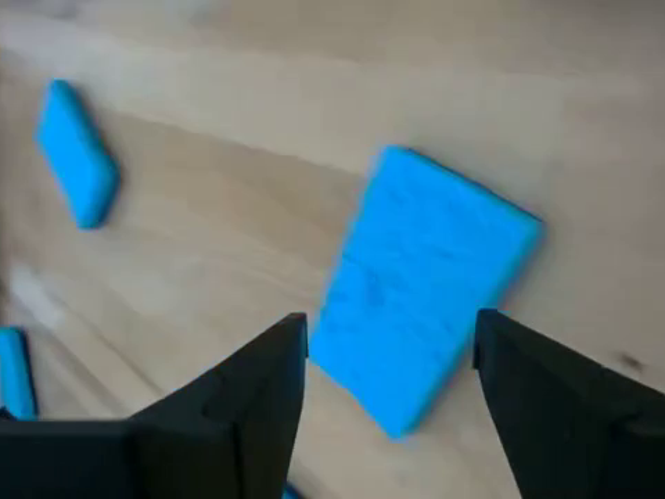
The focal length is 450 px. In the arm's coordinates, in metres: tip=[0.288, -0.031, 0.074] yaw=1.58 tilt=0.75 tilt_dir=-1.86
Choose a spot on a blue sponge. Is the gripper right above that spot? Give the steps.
Blue sponge: at (442, 241)
Going straight down, the gripper lands at: (491, 286)
Gap right in the picture ≈ -0.020 m
Gap up in the picture ≈ 0.014 m
Picture right, in the arm's axes = (cos(yaw), sin(yaw)) = (cos(1.58), sin(1.58)) = (-0.009, 1.000)
Picture up, in the arm's axes = (-sin(yaw), cos(yaw)) = (-1.000, -0.009)
Move = gap right * picture right + gap up * picture up = -0.020 * (-0.009, 1.000) + 0.014 * (-1.000, -0.009) = (-0.014, -0.020) m
Target = tip + move = (0.288, -0.031) + (-0.014, -0.020) = (0.274, -0.051) m
Distance to move = sqrt((-0.014)^2 + (-0.020)^2) = 0.024 m
Lined up (within 0.02 m)? 0.024 >= 0.02, so no
